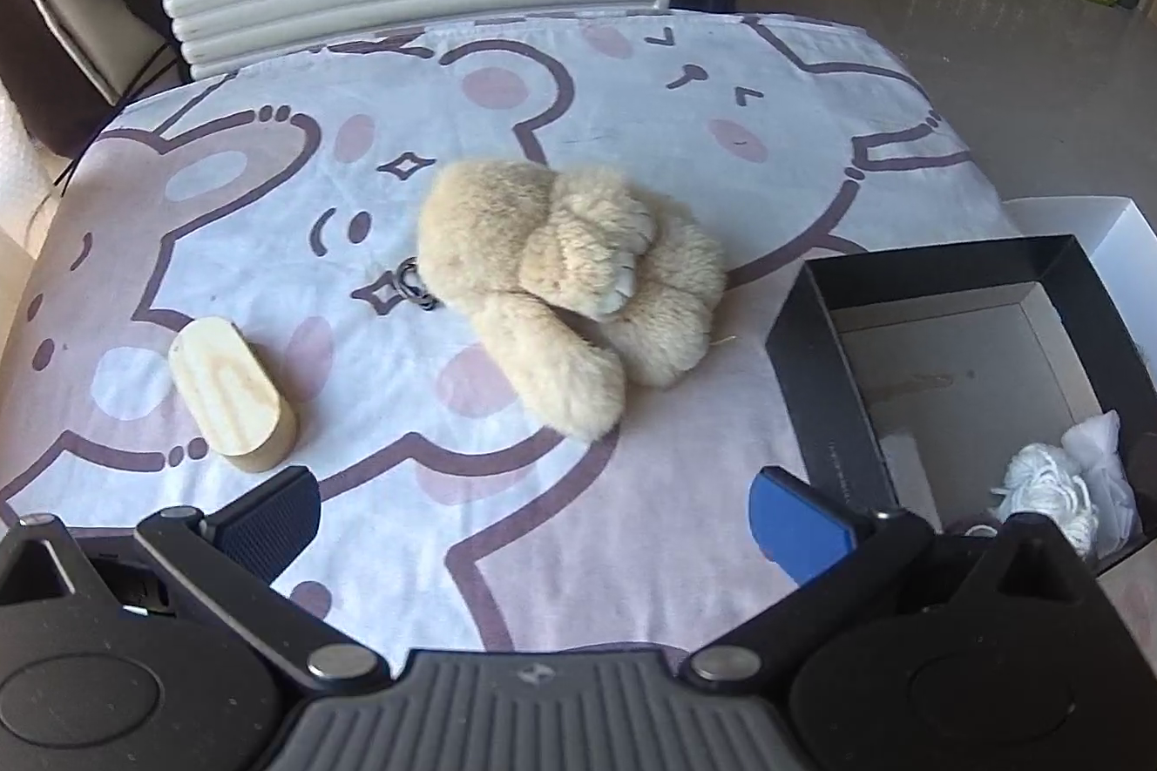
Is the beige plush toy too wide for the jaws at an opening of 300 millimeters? No.
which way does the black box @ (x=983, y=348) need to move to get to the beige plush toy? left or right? left
